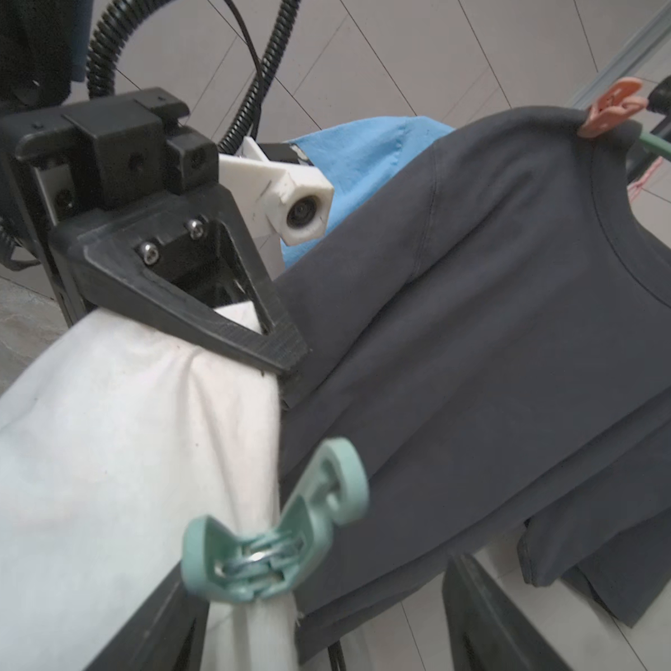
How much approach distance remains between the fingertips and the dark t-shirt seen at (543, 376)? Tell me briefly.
Estimated 22.9 centimetres.
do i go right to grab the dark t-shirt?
yes
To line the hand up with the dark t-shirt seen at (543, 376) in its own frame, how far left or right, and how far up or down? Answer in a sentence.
You'd move 19.2 centimetres to the right and 7.5 centimetres down.
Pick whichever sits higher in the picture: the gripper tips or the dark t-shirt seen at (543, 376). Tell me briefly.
In the picture, the dark t-shirt seen at (543, 376) appears higher than the gripper tips.
